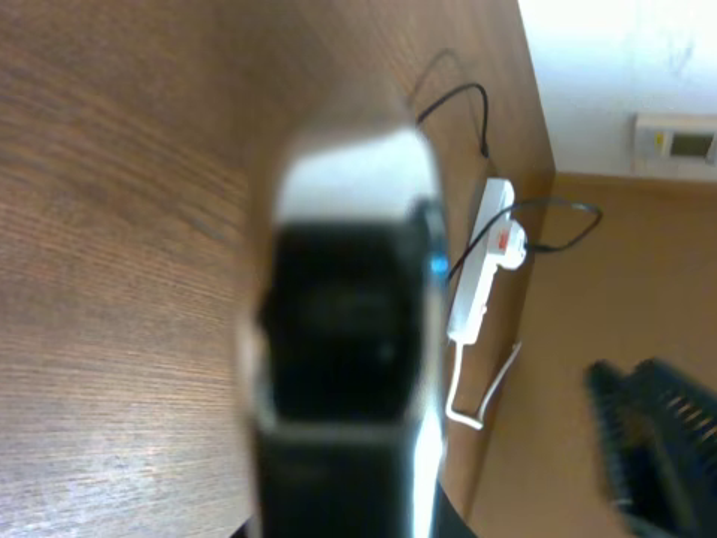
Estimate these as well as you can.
the surface at (696, 215) distance to camera - 88 cm.
the surface at (72, 24) distance to camera - 17 cm.
the surface at (433, 67) distance to camera - 42 cm.
the surface at (516, 184) distance to camera - 73 cm.
the surface at (141, 224) distance to camera - 21 cm.
the surface at (272, 136) distance to camera - 27 cm.
the surface at (377, 33) distance from lens - 34 cm.
